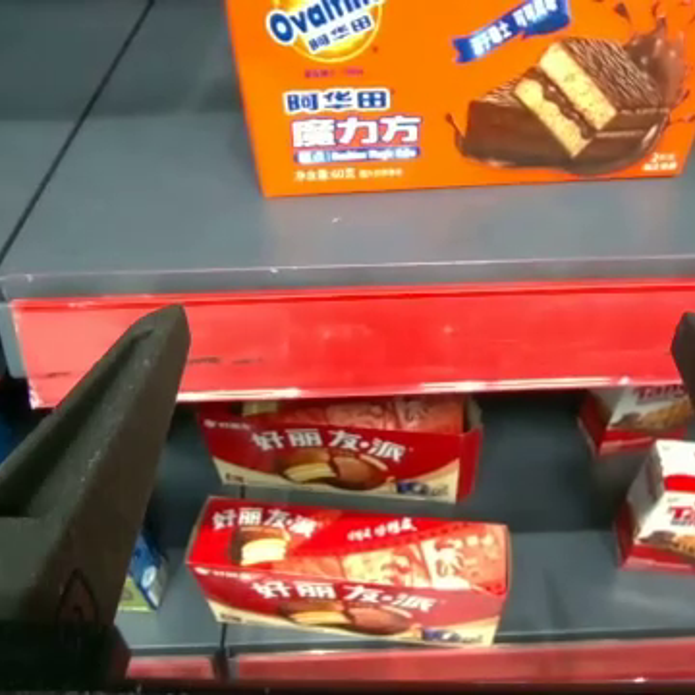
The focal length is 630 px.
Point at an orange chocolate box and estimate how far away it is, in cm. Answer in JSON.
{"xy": [309, 568], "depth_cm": 48.0}
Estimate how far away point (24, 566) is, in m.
0.068
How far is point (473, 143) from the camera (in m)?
0.251
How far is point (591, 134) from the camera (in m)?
0.250
